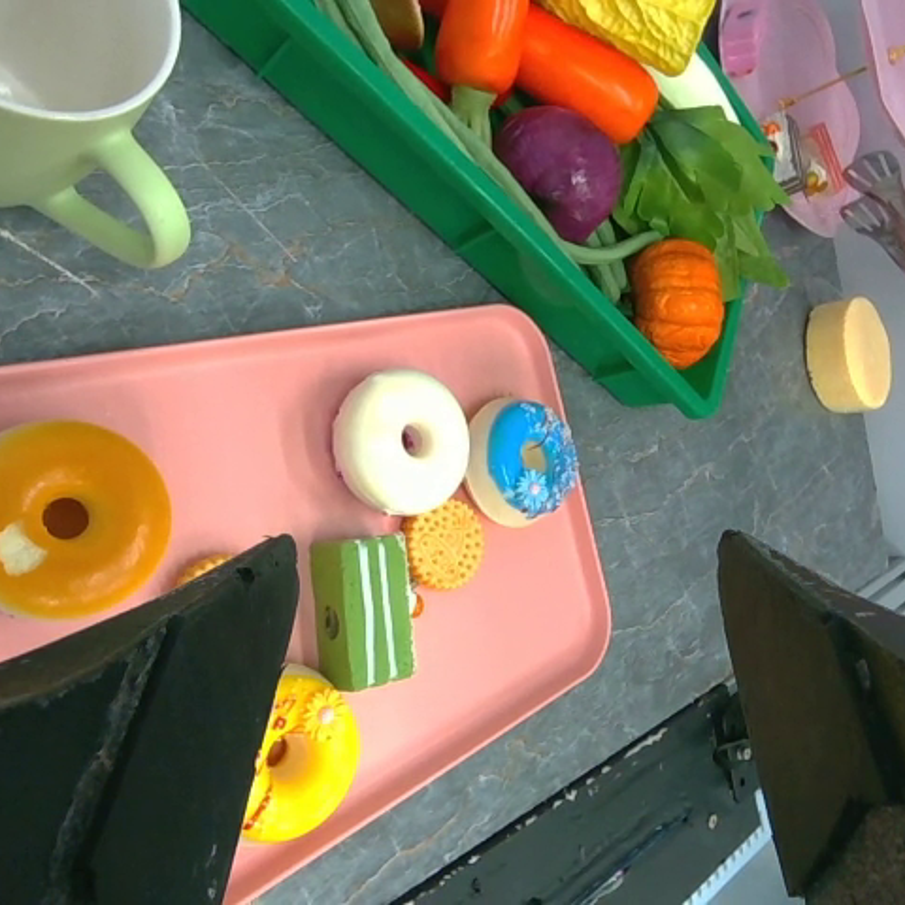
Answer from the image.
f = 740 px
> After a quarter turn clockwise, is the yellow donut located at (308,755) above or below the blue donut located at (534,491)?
above
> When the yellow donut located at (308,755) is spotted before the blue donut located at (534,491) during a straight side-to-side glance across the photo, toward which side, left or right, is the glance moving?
right
